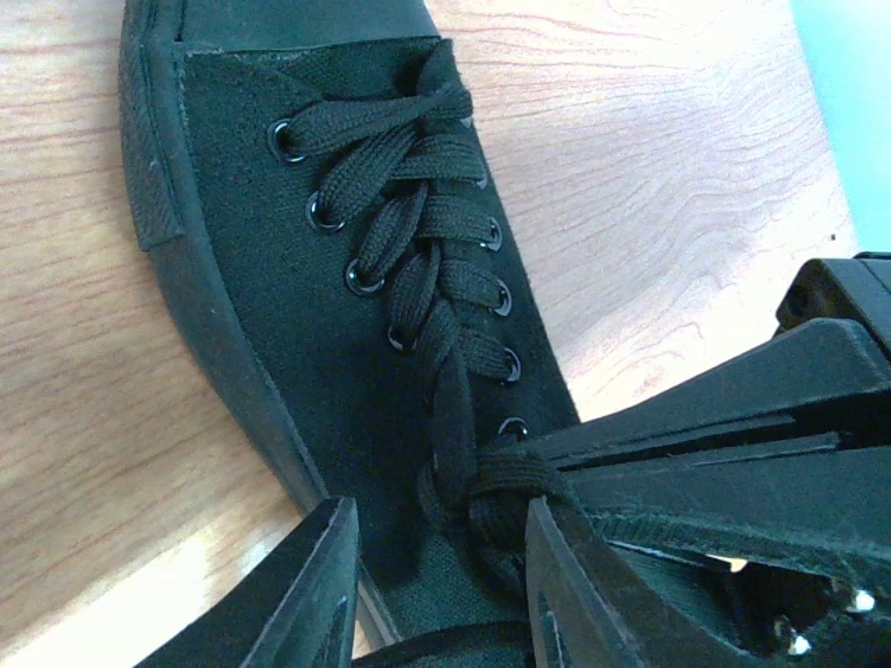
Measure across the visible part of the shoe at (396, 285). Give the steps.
Actual span ~ 8.2 cm
Endpoints: (194, 353), (515, 246)
Span in the image = sqrt((515 - 194)**2 + (353 - 246)**2) = 338 px
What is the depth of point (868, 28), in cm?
49.7
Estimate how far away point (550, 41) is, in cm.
24.4
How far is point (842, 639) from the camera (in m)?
0.09
